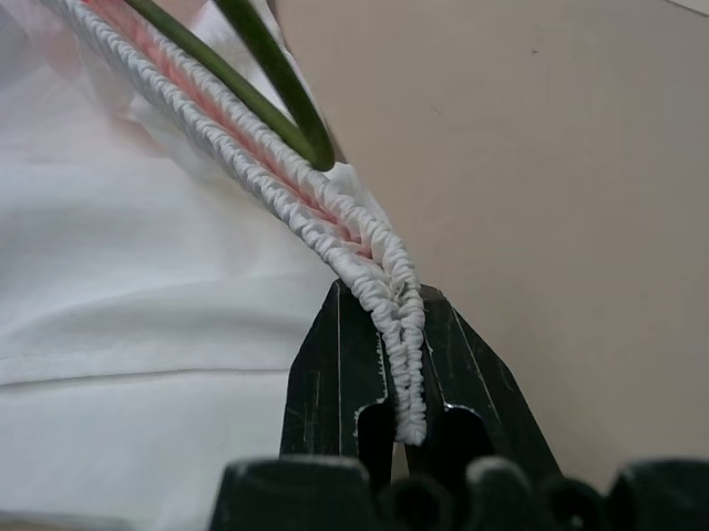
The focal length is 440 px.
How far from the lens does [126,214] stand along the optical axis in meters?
0.15

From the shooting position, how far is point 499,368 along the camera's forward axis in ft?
0.21

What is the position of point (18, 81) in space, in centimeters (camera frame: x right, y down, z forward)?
(-14.8, -8.2, 19.3)

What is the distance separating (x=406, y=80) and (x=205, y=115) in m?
0.13

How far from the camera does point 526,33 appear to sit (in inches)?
8.70

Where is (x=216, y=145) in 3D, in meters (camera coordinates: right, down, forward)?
(-0.030, -0.027, 0.097)

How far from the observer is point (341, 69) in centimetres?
20.9

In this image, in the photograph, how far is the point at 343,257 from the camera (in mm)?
75

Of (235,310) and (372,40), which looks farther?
(372,40)

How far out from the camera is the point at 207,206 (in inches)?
5.81

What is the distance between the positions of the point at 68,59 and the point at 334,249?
184mm

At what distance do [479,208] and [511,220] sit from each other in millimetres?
14

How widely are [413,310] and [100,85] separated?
0.18 metres

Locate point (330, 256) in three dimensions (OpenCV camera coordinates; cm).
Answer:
(-0.3, -0.2, 7.6)

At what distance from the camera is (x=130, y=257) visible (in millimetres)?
142

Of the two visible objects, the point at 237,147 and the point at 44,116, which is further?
the point at 44,116

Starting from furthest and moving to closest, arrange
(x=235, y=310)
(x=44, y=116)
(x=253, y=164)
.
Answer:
(x=44, y=116)
(x=235, y=310)
(x=253, y=164)

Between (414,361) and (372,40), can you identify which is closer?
(414,361)

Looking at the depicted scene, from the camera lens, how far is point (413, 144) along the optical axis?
0.19 meters

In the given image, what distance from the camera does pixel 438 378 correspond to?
61 millimetres

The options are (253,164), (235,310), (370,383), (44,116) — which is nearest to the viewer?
(370,383)

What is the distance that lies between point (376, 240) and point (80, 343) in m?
0.10
